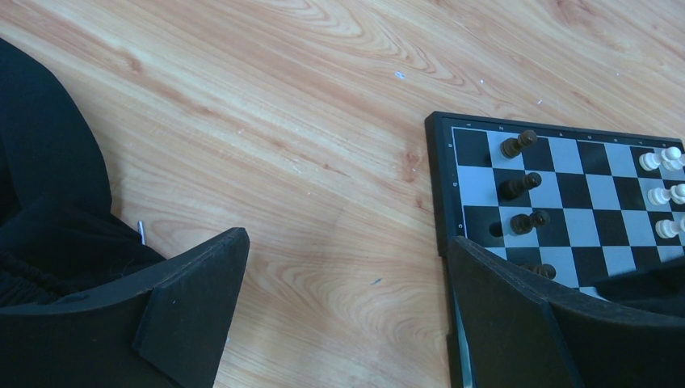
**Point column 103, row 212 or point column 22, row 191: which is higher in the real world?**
Point column 22, row 191.

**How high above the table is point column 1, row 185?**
3.8 cm.

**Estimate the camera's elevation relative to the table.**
23.6 cm.

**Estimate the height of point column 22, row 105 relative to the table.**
4.3 cm.

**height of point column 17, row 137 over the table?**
4.6 cm.

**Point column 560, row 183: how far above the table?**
1.7 cm.

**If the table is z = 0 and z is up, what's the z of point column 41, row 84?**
3.6 cm.

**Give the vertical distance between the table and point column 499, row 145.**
1.7 cm.

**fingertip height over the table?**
9.3 cm.

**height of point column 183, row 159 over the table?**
0.0 cm.

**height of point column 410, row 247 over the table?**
0.0 cm.

